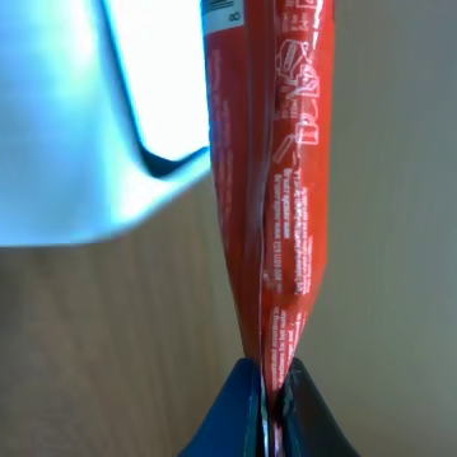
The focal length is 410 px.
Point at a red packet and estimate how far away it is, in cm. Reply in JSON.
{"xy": [269, 35], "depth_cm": 7.2}
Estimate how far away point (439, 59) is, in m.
0.255
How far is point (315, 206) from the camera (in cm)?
7.7
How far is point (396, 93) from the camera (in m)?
0.271
